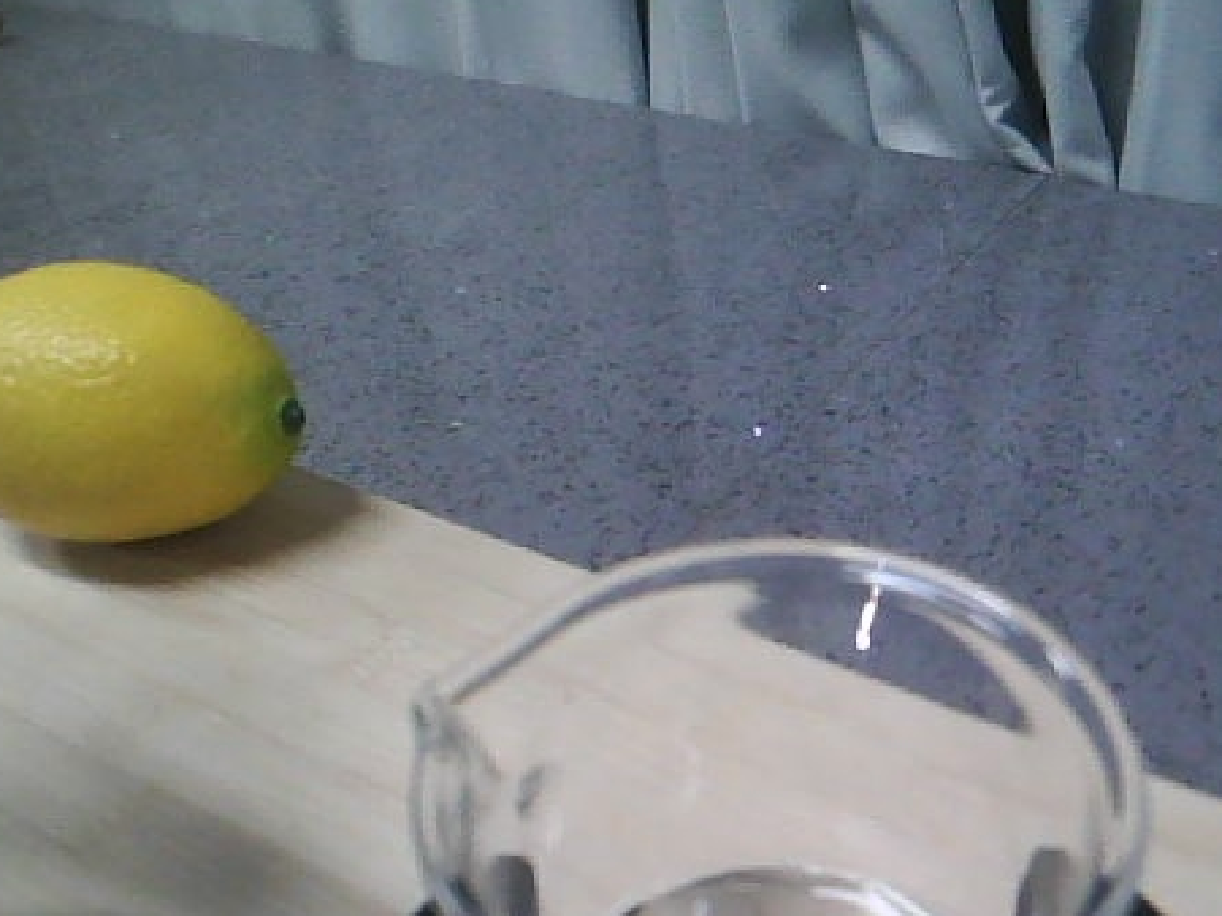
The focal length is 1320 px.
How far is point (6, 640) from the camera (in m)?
0.299
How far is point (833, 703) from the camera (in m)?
0.118
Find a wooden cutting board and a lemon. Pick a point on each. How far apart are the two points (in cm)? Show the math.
Wooden cutting board: pixel (177, 714), depth ≈ 28.0 cm
Lemon: pixel (98, 399), depth ≈ 28.6 cm
Gap across the image ≈ 6.9 cm
Depth gap = 28.6 - 28.0 = 0.6 cm
Total distance = sqrt(gap across the image^2 + depth gap^2) = sqrt(6.9^2 + 0.6^2) = 6.9 cm
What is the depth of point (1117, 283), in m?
0.477
